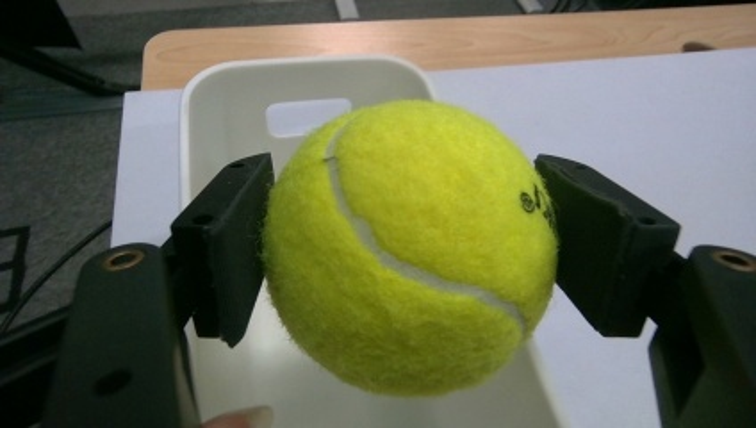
The width across the fuzzy yellow-green tennis ball works out to 54 millimetres.
